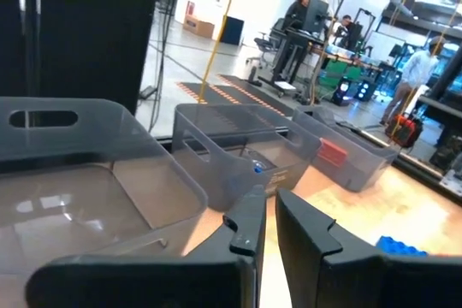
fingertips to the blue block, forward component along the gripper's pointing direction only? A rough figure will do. Approx. 0.20 meters.
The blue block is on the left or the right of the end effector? Right.
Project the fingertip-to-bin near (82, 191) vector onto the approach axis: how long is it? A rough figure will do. Approx. 0.16 meters.
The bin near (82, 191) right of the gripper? No.
